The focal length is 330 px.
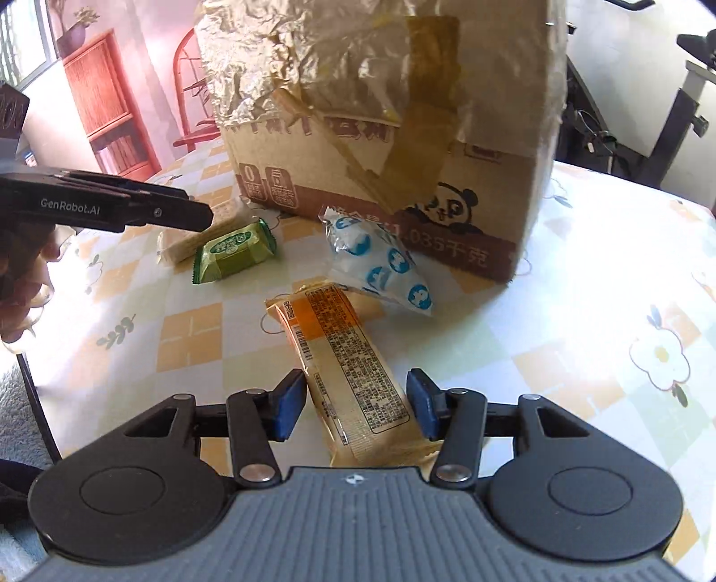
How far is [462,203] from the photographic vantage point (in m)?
0.189

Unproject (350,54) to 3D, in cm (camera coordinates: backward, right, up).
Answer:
(-15.8, -0.3, 14.0)

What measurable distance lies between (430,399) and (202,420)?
67 millimetres

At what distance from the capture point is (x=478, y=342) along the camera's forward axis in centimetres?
18.5

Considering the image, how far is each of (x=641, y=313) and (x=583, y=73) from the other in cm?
127.6

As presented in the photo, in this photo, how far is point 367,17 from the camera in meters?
0.135

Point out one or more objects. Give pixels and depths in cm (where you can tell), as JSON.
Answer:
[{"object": "box", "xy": [381, 148]}, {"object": "long orange-and-beige snack bar", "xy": [340, 358], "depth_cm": 13.0}, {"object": "blue-and-white packet", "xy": [381, 264], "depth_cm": 16.5}, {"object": "green packet", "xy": [235, 260], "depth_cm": 25.4}]

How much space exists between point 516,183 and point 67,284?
0.478m

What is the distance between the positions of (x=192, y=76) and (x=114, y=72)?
0.243m

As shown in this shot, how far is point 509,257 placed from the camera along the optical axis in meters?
0.194

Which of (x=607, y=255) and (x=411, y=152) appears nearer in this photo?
(x=411, y=152)

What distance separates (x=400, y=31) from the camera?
0.132 m

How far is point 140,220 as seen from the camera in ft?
0.526

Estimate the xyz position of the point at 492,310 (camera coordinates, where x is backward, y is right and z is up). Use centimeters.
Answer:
(-19.9, 8.7, -0.9)

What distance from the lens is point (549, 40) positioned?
0.099 meters

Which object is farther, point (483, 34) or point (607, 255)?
point (607, 255)

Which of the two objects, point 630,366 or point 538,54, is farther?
point 630,366

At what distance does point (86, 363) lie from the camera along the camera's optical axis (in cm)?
20.9
